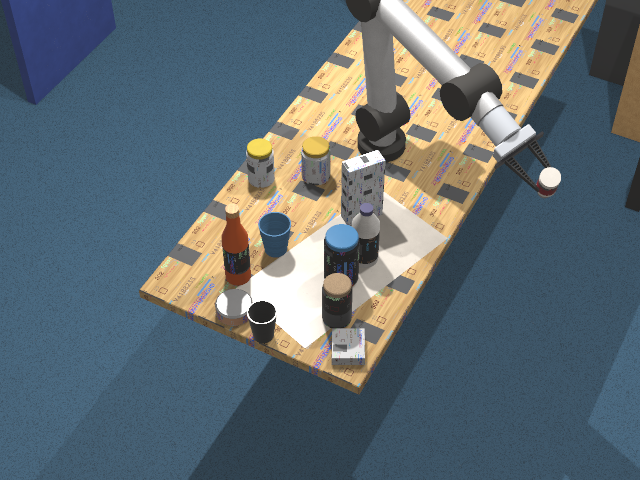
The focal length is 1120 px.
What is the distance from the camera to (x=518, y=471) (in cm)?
312.6

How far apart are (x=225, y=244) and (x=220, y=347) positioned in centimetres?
96.5

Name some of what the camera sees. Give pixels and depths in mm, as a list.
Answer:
- jar (260, 163): 2734 mm

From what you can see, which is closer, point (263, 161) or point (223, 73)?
point (263, 161)

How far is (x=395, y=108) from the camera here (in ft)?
9.13

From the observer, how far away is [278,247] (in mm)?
2621

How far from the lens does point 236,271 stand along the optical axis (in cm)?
256.1

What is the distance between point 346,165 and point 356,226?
15.0cm

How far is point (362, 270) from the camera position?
8.623 feet

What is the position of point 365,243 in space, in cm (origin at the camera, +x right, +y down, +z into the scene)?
(10.4, 0.8, 256.7)

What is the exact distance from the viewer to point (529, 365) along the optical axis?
3.36m

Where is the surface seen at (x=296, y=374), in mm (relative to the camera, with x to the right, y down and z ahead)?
(-70, 400, 3342)

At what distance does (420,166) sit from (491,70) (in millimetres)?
437

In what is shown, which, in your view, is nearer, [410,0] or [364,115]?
[364,115]

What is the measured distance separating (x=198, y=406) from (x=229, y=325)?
819 millimetres

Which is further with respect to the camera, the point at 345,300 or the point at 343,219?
the point at 343,219

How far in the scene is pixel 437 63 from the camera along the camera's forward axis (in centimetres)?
249.3

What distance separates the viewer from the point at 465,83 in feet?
8.03
